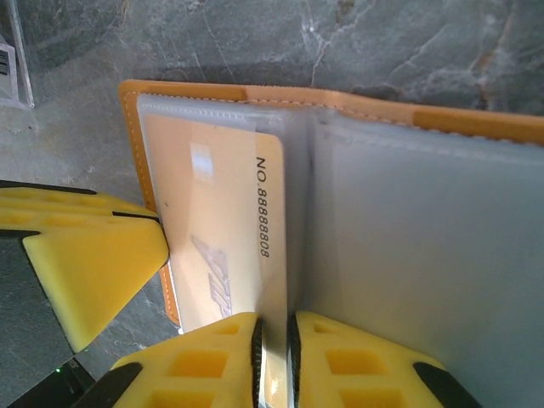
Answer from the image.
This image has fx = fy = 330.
Exercise: find the lateral displacement from the fingertips to the tan card at (218, 176).
15mm to the left
Quick check: fingertips to the tan card at (218, 176), along the approach axis, how far?
11mm
In the gripper's own coordinates, how far up or down is the tan card at (218, 176) from its approach axis?
41mm up
